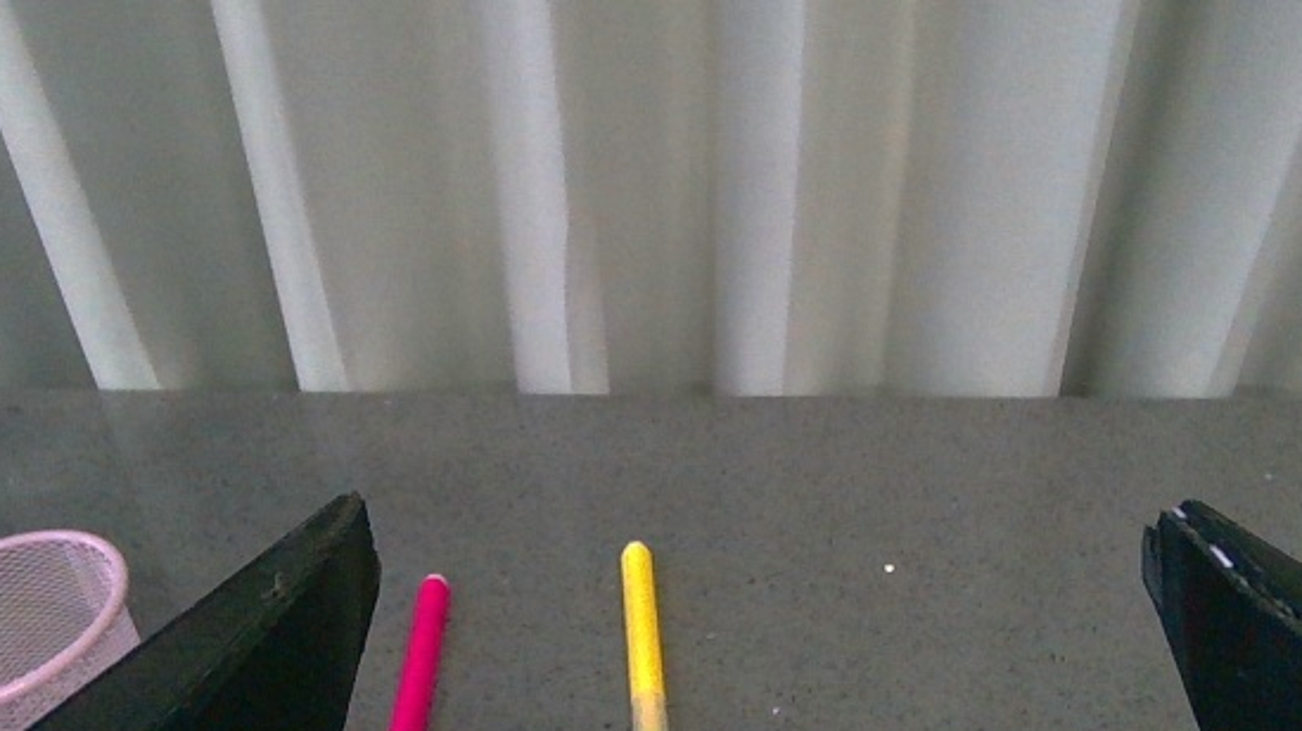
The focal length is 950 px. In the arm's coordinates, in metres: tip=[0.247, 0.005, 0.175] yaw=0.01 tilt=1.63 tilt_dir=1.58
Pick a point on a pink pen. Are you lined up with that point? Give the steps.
Pink pen: at (418, 677)
Where the gripper would land if it went straight down: below the picture
Error right in the picture ~ -0.130 m
Error up in the picture ~ 0.227 m
Picture right, in the arm's axes = (cos(yaw), sin(yaw)) = (cos(0.01), sin(0.01)) = (1.000, 0.010)
Picture up, in the arm's axes = (-sin(yaw), cos(yaw)) = (-0.010, 1.000)
Move = error right * picture right + error up * picture up = -0.130 * (1.000, 0.010) + 0.227 * (-0.010, 1.000) = (-0.132, 0.226) m
Target = tip + move = (0.247, 0.005) + (-0.132, 0.226) = (0.115, 0.231) m
Distance to move = sqrt((-0.132)**2 + 0.226**2) = 0.262 m
Lined up (within 0.02 m)? 0.262 >= 0.02, so no
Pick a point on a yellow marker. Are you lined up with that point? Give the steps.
Yellow marker: at (639, 601)
Where the gripper would land if it went straight down: below the picture
Error right in the picture ~ -0.031 m
Error up in the picture ~ 0.271 m
Picture right, in the arm's axes = (cos(yaw), sin(yaw)) = (cos(0.01), sin(0.01)) = (1.000, 0.010)
Picture up, in the arm's axes = (-sin(yaw), cos(yaw)) = (-0.010, 1.000)
Move = error right * picture right + error up * picture up = -0.031 * (1.000, 0.010) + 0.271 * (-0.010, 1.000) = (-0.034, 0.271) m
Target = tip + move = (0.247, 0.005) + (-0.034, 0.271) = (0.213, 0.276) m
Distance to move = sqrt((-0.034)**2 + 0.271**2) = 0.273 m
Lined up (within 0.02 m)? 0.273 >= 0.02, so no
